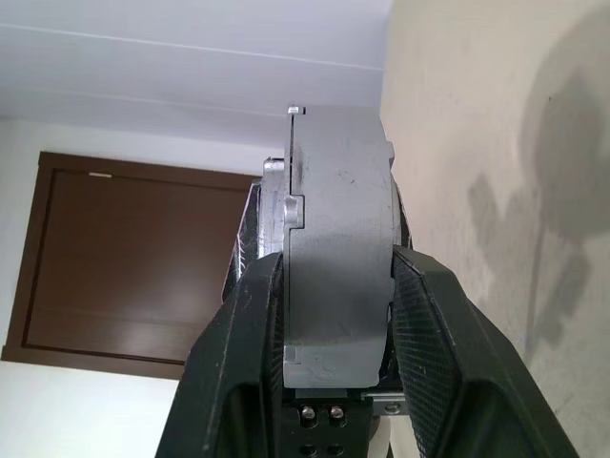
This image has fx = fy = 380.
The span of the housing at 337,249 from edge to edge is 2.6cm.
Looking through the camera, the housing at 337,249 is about 9.0cm away.
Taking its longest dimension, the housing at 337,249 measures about 8.0cm.
